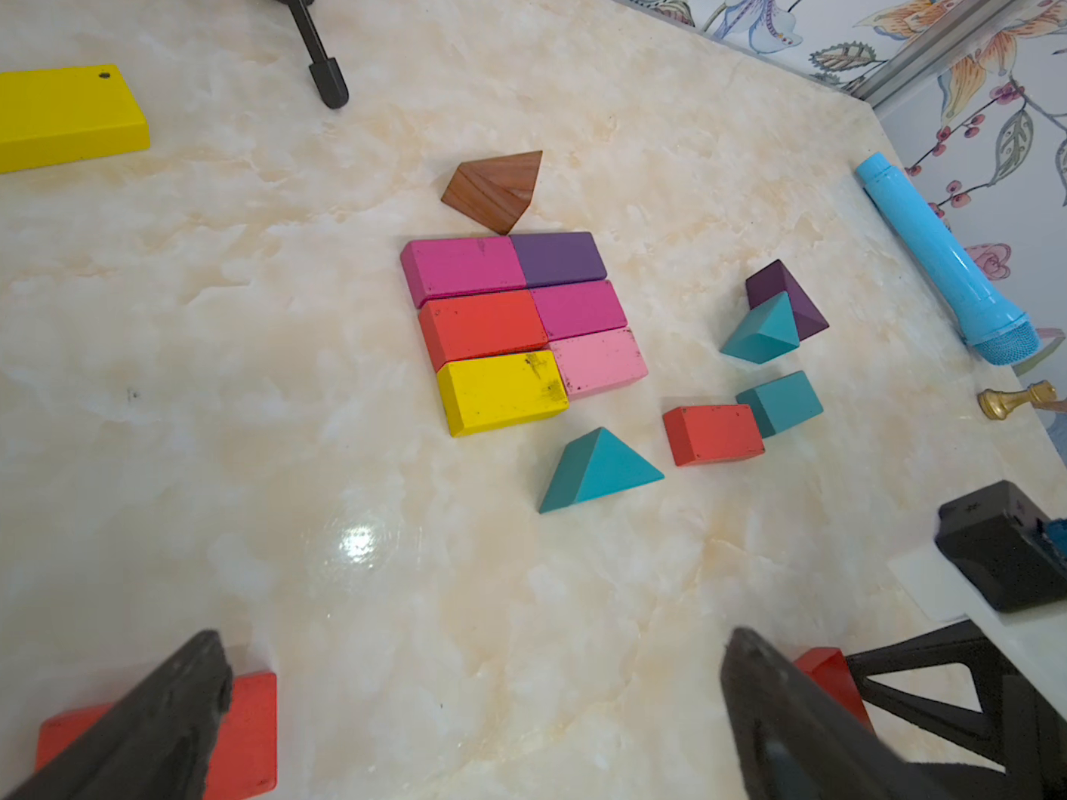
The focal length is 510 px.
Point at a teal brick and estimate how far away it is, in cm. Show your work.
Location: (765, 336)
Edges: (720, 350), (793, 318)
Span in the image = √((793 − 720)² + (350 − 318)²) = 80 px
True span ≈ 5.0 cm
Distance = focal length × true span ÷ span in the image = 510 × 5.0 ÷ 80 = 31.9 cm
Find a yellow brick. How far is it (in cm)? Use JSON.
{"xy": [29, 118], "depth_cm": 19.0}
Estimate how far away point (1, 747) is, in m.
0.14
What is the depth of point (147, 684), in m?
0.08
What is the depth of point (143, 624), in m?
0.16
